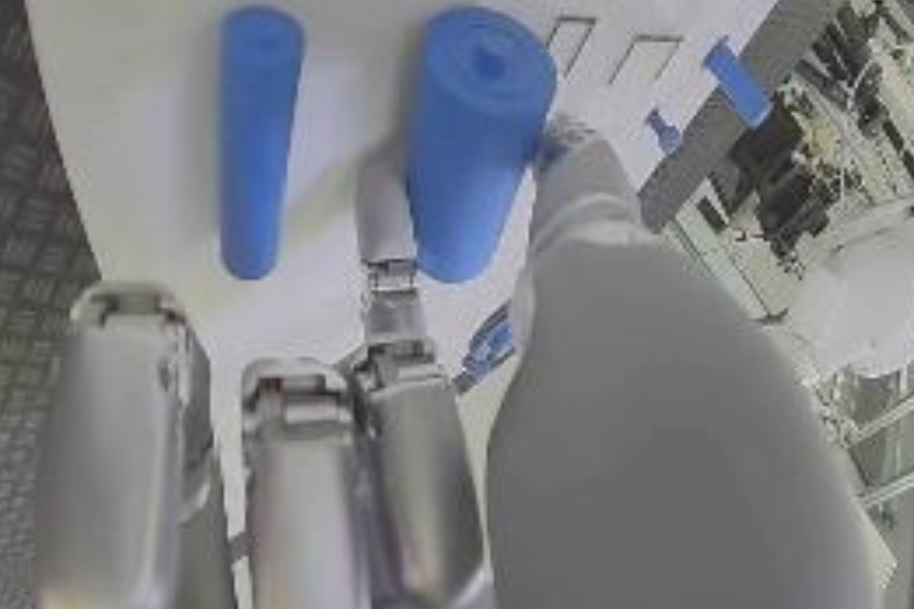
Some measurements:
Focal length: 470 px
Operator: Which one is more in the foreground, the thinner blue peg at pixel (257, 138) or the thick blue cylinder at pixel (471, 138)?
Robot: the thinner blue peg
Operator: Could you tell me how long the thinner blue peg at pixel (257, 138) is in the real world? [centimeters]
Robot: 4.9 cm
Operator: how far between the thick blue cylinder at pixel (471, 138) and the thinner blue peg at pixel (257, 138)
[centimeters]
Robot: 4.6 cm
